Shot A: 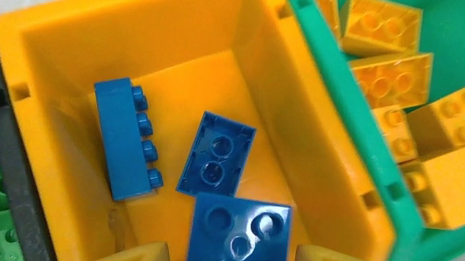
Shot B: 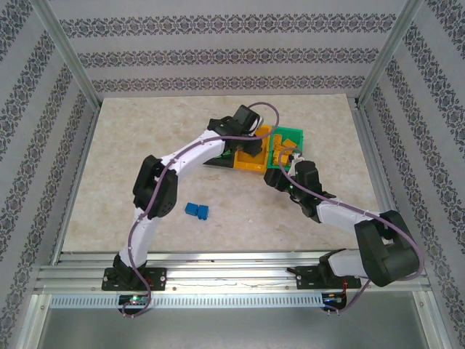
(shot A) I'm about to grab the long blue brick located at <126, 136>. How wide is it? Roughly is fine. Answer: 3cm
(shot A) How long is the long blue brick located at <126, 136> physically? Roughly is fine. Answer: 6cm
